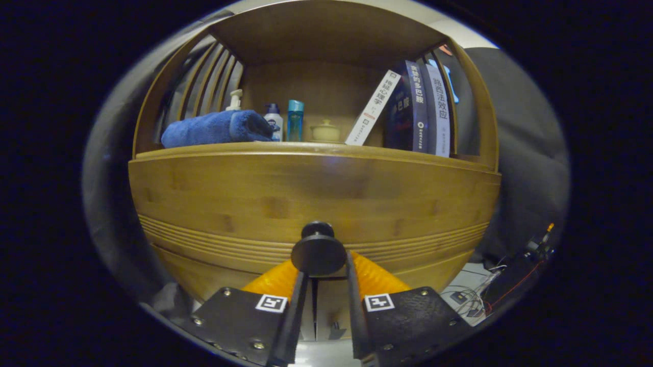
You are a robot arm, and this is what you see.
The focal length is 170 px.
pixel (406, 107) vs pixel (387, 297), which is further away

Pixel (406, 107).

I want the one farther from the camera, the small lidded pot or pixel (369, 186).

The small lidded pot.

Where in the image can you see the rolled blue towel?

(217, 128)

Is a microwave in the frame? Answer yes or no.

No.

